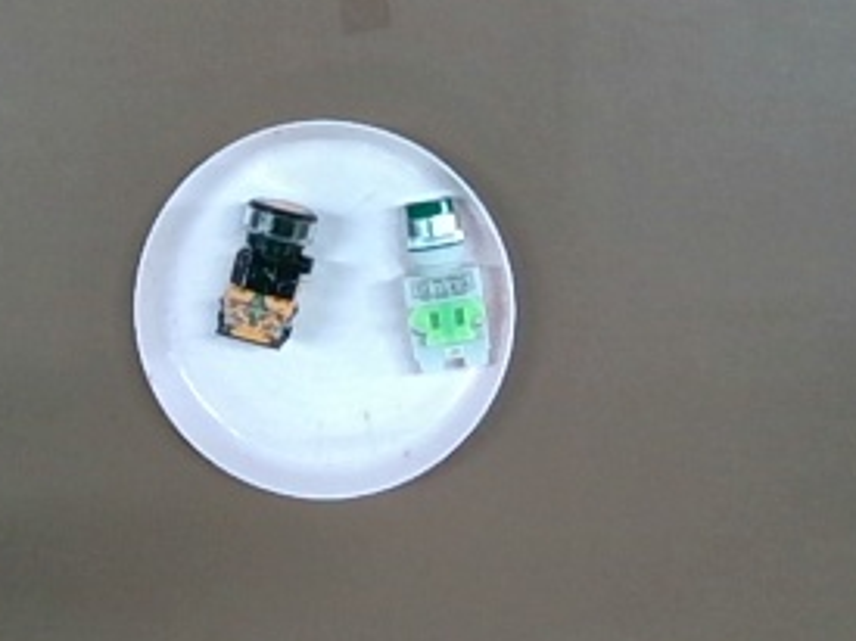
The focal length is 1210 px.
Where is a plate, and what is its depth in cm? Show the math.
Pixel: (328, 415)
Opposite edges: (135, 311), (515, 311)
Span in the image = 515 - 135 = 380 px
Real span ≈ 18.7 cm
Depth = focal length · real span / span in the image = 1210 · 18.7 / 380 = 59.5 cm
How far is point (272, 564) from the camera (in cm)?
61.3
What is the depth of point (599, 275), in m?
0.60
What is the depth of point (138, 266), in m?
0.61
